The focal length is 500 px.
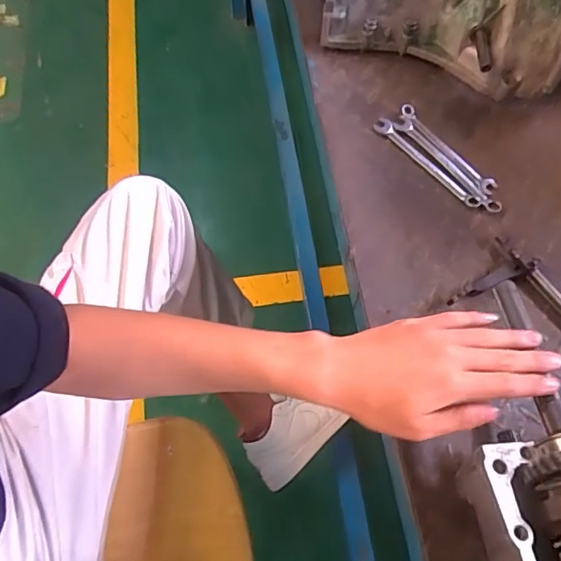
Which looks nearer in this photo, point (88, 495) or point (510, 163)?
point (88, 495)

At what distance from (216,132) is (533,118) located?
3.803ft

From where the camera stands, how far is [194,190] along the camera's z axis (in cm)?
162.5

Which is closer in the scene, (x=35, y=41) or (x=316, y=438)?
(x=316, y=438)

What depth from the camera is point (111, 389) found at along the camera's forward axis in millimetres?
418

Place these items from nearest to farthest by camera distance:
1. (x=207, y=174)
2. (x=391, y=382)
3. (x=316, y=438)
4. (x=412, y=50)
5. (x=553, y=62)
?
(x=391, y=382) → (x=553, y=62) → (x=412, y=50) → (x=316, y=438) → (x=207, y=174)

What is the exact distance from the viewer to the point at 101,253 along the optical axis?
675mm

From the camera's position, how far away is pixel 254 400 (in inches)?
32.10

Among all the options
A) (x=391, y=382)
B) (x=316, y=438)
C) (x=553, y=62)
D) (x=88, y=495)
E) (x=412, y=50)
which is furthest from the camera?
(x=316, y=438)

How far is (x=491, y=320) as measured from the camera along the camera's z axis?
1.382 ft

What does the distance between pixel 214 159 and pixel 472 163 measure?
1151mm

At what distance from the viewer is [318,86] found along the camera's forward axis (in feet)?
2.15

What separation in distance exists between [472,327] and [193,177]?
135.7 centimetres

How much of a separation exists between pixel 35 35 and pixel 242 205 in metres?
0.91

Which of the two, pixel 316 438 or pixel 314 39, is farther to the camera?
pixel 316 438

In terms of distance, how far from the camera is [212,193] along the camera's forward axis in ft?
5.32

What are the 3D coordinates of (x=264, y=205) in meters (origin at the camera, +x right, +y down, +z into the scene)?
(-0.050, -0.234, 1.581)

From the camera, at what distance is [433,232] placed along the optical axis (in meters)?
0.56

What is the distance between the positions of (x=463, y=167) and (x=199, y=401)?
29.71 inches

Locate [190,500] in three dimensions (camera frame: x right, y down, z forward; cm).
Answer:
(-11.7, 28.5, 65.4)

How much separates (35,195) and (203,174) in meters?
0.52

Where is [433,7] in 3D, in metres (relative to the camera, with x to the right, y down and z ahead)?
(0.193, -0.345, 0.636)

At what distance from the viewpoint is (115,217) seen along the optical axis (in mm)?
687
